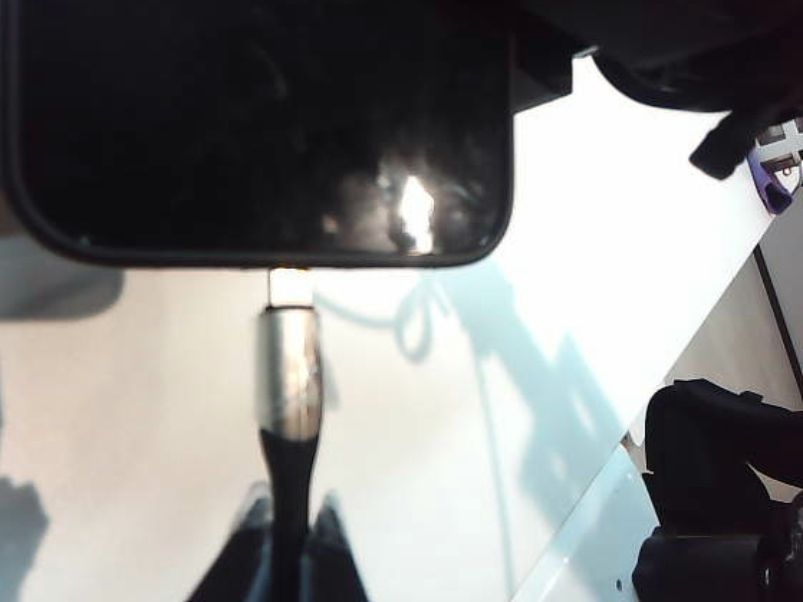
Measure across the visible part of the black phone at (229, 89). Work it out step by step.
Physical size ≈ 7.8 cm
Endpoints: (2, 89), (510, 89)
Size in the image = 510 - 2 = 508 px
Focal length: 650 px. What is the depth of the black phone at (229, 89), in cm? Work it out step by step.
Distance = focal length × physical size / size in the image = 650 × 7.8 / 508 = 10.0 cm
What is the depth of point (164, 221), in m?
0.089
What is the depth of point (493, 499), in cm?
27.5
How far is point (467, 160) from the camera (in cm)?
11.1
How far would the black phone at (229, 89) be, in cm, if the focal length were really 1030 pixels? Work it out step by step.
Distance = focal length × physical size / size in the image = 1030 × 7.8 / 508 = 15.8 cm
